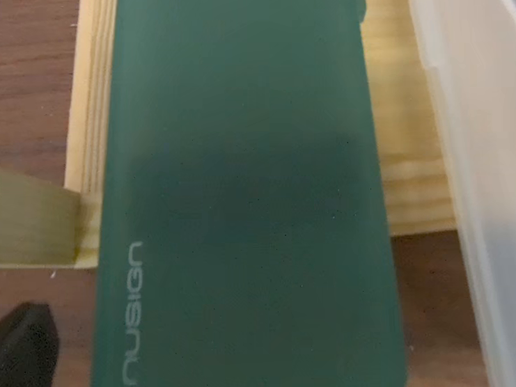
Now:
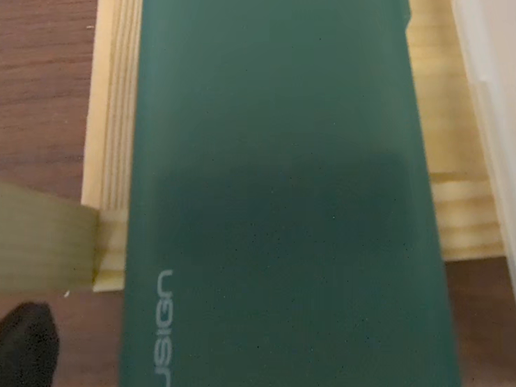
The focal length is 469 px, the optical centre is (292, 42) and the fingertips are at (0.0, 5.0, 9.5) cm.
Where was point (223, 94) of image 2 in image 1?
[191, 83]
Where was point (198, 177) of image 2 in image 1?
[168, 158]
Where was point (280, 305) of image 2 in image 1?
[240, 272]
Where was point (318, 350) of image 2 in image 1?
[274, 312]
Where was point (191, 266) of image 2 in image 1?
[160, 239]
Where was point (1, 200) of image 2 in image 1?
out of view
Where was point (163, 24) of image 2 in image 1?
[136, 20]
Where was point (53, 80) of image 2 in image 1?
[40, 75]
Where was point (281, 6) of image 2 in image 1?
[246, 1]
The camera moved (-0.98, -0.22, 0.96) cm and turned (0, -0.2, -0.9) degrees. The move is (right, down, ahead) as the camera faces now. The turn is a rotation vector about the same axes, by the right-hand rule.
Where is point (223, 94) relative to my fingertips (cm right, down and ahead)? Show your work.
Match in image 1: (191, 83)
Lens distortion: small
With the camera's turn undone = (191, 83) rotated by (0, 0.2, 0.9) degrees = (192, 81)
Shift in x = 192 - 223 = -31 px
Pixels from centre = 192 - 292 = -100 px
Depth = (focal length * move right - pixels from centre * move ahead) / shift = (469 * (-0.98) - (-100) * 0.96) / (-31) = (-459.62 - (-96)) / (-31) = -363.62 / (-31) = 11.7 cm
Right of the camera = (x - centre x) * depth / focal length = (223 - 292) * 11.7 / 469 = -1.7 cm
Down from the camera = (y - centre y) * depth / focal length = (94 - 42) * 11.7 / 469 = 1.3 cm
From the fingertips = (right, down, depth) - fingertips = (-1.7, 1.3, 11.7) - (0.0, 5.0, 9.5) = (-1.7, -3.7, 2.2) cm
Between the fingers? no
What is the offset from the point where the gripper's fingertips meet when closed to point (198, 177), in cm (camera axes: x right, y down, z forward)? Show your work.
Match in image 1: (168, 158)
Lens distortion: small
With the camera's turn undone = (168, 158) rotated by (0, 0.2, 0.9) degrees = (168, 156)
Shift in x = 168 - 198 = -30 px
Pixels from centre = 168 - 292 = -124 px
Depth = (focal length * move right - pixels from centre * move ahead) / shift = (469 * (-0.98) - (-124) * 0.96) / (-30) = (-459.62 - (-119.04)) / (-30) = -340.58 / (-30) = 11.4 cm
Right of the camera: about -2.3 cm
Down from the camera: about 3.0 cm
From the fingertips = (right, down, depth) - fingertips = (-2.3, 3.0, 11.4) - (0.0, 5.0, 9.5) = (-2.3, -2.0, 1.9) cm
Between the fingers? no
